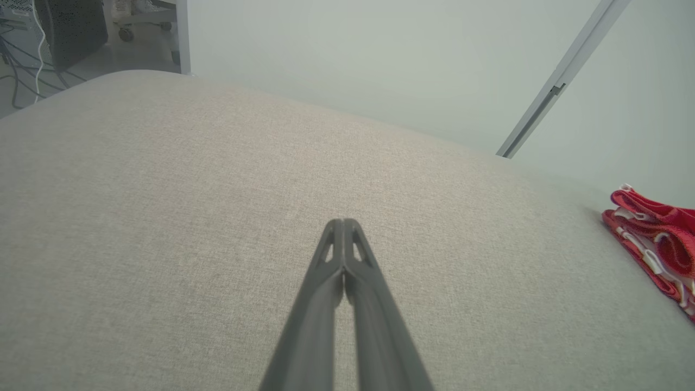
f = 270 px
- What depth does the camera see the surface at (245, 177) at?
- About 26.7 cm from the camera.
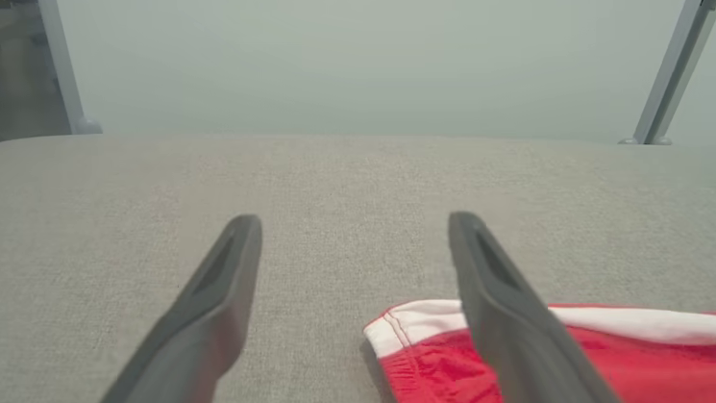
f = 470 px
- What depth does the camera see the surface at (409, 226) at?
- About 34.1 cm from the camera.
